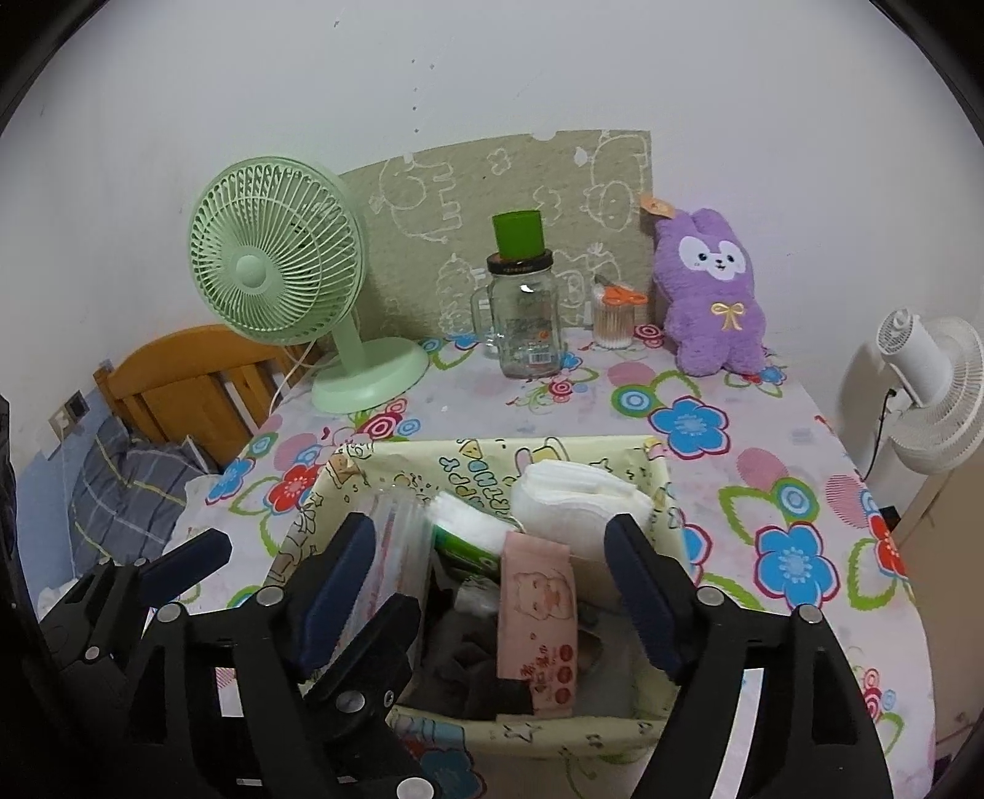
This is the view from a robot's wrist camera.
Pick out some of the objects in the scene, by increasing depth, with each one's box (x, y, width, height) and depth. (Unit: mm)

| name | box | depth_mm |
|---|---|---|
| pink packet | [498, 532, 79, 186] | 152 |
| white cotton pad stack | [510, 460, 143, 103] | 175 |
| white green tissue pack | [427, 491, 90, 89] | 183 |
| green desk fan | [189, 157, 240, 257] | 284 |
| purple plush toy | [653, 208, 113, 168] | 359 |
| glass mason jar mug | [471, 250, 92, 129] | 378 |
| cotton swab container | [592, 282, 54, 68] | 431 |

